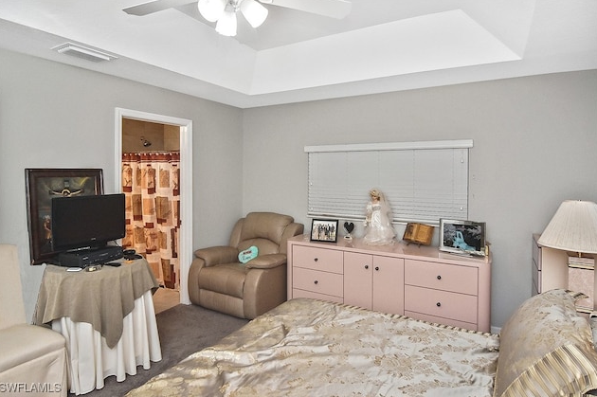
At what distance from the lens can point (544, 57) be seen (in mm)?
2677

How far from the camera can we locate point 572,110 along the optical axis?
10.1 ft

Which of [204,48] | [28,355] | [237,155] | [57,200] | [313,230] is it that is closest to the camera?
[28,355]

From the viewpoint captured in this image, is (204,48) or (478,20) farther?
(204,48)

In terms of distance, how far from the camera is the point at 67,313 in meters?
2.35

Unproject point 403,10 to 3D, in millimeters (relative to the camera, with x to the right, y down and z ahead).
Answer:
(818, -1466, 2764)

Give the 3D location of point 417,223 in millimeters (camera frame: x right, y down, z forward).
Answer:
(1242, 257, 3704)

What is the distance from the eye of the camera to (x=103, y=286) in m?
2.48

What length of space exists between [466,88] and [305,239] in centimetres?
226

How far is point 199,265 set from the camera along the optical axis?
4011 mm

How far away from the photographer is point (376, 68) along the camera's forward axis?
325 centimetres

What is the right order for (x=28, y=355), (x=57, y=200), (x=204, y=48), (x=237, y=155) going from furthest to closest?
(x=237, y=155)
(x=204, y=48)
(x=57, y=200)
(x=28, y=355)

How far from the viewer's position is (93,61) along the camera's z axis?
2.81m

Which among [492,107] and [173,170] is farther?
[173,170]

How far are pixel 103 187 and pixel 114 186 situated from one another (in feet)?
0.33

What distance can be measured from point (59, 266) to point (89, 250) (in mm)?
218

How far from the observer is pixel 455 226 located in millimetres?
3277

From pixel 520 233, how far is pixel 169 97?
3.77 meters

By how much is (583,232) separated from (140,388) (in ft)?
9.03

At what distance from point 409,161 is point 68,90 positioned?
3.24 meters

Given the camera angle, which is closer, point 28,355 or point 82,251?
point 28,355

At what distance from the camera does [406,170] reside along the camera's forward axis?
3.79 meters

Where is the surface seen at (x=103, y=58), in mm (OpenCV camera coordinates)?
(-1493, -1075, 2714)
